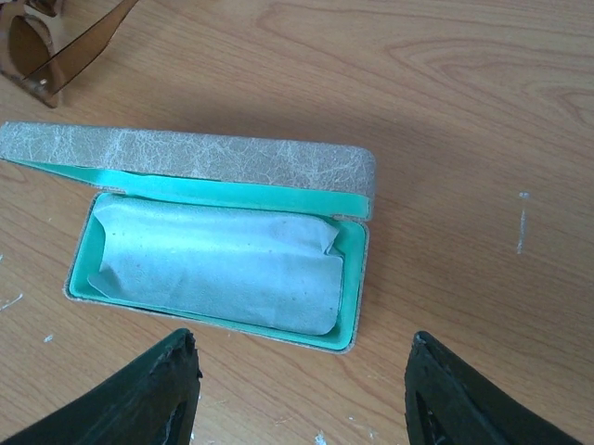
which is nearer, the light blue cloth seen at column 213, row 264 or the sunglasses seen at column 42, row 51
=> the light blue cloth
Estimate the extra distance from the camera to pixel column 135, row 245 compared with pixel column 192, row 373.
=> ~12.0cm
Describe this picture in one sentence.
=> An open grey glasses case with a turquoise lining and a folded light blue cloth inside sits on a wooden surface, with brown sunglasses at the top left and two dark gripper fingers at the bottom.
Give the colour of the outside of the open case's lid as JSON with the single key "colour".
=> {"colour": "grey"}
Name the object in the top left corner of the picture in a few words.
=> Brown sunglasses
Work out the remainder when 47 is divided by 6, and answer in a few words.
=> The remainder is 5
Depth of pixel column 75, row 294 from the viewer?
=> ~19.9cm
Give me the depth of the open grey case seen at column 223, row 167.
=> ~12.9cm
